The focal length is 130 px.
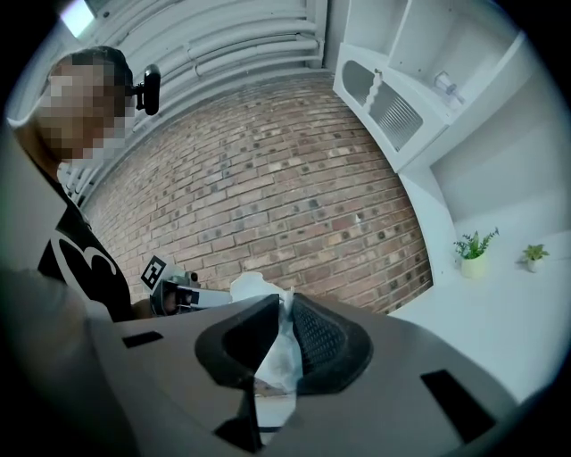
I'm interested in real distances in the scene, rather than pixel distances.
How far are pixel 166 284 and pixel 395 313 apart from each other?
650 millimetres

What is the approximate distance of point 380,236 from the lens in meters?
0.541

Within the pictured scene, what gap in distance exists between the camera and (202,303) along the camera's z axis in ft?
0.550

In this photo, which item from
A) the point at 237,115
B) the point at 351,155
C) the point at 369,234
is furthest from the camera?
the point at 237,115

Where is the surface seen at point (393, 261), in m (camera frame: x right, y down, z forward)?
(0.486, 0.151, 0.518)

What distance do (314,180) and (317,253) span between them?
1.077 feet

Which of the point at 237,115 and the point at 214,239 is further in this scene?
the point at 237,115

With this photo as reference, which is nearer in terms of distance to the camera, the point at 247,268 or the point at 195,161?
the point at 247,268

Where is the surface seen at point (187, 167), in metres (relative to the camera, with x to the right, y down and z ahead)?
(-0.591, -0.363, 0.663)

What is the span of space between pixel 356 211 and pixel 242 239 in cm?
52.2

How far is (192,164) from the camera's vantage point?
0.664 metres

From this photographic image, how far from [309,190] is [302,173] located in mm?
94

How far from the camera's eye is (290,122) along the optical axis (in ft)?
2.223

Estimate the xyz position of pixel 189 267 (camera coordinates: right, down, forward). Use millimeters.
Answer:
(-471, 190, 561)

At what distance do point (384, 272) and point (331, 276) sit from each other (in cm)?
25.0

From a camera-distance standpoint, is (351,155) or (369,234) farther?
(351,155)

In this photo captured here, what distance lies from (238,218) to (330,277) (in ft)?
1.548

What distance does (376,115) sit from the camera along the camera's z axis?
16.61 inches

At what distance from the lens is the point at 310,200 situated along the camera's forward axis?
1.926ft

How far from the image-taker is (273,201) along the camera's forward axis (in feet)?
1.951

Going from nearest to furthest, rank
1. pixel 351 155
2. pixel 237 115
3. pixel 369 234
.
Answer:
pixel 369 234
pixel 351 155
pixel 237 115

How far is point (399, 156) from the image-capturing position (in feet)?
1.323

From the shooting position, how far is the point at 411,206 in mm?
555
